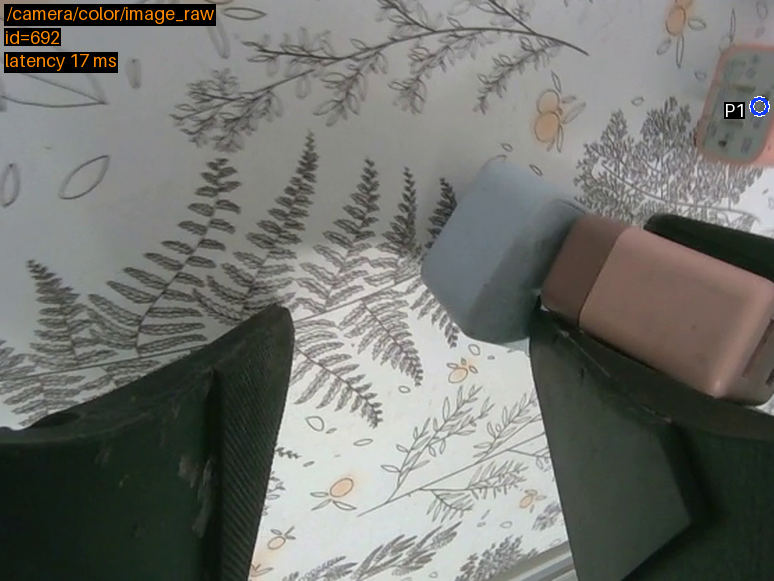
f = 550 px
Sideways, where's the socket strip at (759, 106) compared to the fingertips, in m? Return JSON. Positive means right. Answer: {"right_m": 0.124}
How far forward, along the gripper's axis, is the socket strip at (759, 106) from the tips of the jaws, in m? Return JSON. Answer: {"value_m": 0.081}
